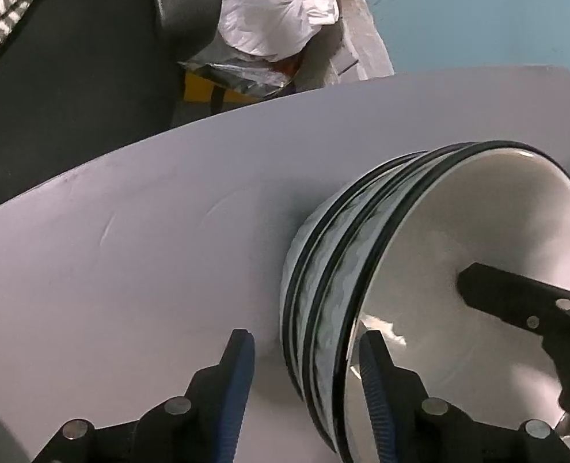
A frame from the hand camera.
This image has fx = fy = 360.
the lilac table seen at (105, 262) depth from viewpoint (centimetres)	14
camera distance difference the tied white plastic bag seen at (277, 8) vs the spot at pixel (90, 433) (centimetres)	40
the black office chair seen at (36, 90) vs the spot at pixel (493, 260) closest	spot at pixel (493, 260)
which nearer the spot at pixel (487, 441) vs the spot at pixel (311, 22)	spot at pixel (487, 441)
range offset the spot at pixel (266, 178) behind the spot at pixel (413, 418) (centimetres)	8
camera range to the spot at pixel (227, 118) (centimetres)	15
